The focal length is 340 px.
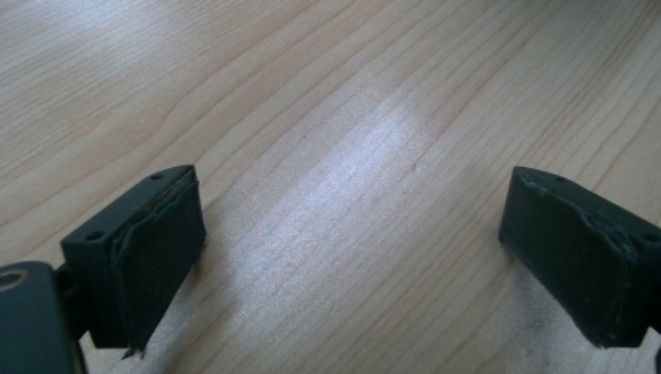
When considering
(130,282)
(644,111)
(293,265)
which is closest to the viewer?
(130,282)

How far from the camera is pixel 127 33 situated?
13.2 cm

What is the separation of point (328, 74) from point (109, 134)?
79 mm

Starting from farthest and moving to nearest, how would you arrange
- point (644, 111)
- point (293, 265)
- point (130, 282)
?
point (644, 111) → point (293, 265) → point (130, 282)

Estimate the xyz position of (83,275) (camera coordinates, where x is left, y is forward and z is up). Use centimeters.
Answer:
(4.3, 5.8, -1.5)

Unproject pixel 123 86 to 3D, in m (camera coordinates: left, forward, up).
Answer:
(0.075, 0.122, 0.037)

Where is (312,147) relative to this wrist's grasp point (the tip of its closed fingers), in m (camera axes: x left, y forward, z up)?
(0.016, 0.002, 0.015)

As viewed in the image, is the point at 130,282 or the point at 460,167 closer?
the point at 130,282

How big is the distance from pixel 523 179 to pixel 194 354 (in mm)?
94

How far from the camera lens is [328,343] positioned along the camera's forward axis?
0.090 m

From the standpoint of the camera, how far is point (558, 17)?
0.141m

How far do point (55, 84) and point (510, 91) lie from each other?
6.56 inches

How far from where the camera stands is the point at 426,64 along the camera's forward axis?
129 millimetres

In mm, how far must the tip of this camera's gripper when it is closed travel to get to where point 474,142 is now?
43

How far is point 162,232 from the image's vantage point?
2.82 inches

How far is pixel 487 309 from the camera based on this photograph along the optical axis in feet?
0.309

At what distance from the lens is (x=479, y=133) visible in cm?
11.7

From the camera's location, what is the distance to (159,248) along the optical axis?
0.233ft

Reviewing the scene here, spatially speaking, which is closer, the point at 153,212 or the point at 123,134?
the point at 153,212

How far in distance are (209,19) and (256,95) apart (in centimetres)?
4.4

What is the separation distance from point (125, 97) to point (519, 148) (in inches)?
5.49

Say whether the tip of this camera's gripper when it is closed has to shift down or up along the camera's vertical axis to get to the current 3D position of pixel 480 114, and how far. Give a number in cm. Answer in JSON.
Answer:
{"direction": "up", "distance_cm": 2.8}

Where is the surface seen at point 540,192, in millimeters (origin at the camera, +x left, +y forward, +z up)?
(-47, 76, -1)

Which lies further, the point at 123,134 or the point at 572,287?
the point at 123,134

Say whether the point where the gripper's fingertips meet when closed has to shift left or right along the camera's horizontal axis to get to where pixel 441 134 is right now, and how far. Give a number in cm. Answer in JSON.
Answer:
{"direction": "right", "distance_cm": 2.9}

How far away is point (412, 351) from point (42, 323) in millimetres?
79

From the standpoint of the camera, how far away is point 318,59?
5.07 inches
